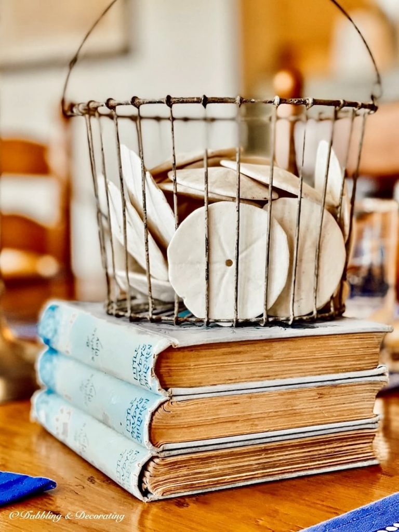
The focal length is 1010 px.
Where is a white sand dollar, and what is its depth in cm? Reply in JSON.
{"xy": [225, 261], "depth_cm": 57.4}
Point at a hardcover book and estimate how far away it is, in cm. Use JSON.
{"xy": [209, 349], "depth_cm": 54.1}
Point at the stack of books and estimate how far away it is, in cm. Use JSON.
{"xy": [208, 397], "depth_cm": 54.2}
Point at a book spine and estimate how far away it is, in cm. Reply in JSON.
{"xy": [103, 344], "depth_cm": 58.3}
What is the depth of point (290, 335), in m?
0.557
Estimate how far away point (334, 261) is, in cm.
59.4
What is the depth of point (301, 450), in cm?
56.4
